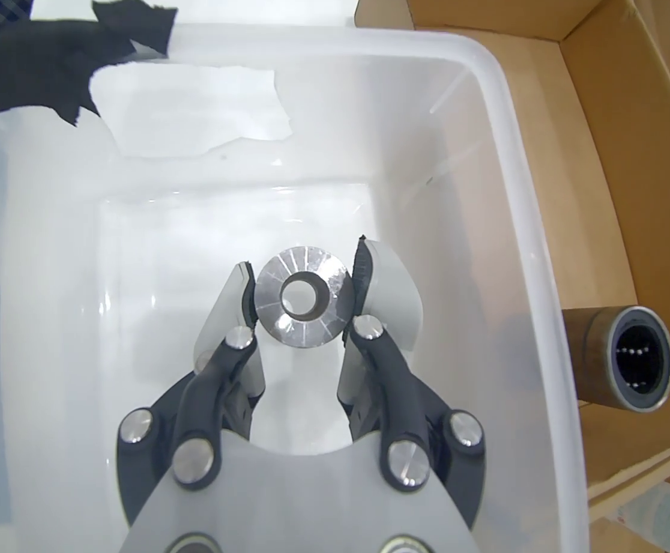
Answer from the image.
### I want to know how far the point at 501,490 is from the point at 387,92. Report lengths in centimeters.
16.9 centimetres

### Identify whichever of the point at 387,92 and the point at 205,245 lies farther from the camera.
the point at 205,245

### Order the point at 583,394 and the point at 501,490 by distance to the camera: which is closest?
the point at 501,490

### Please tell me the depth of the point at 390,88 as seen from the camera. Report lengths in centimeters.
11.3 centimetres

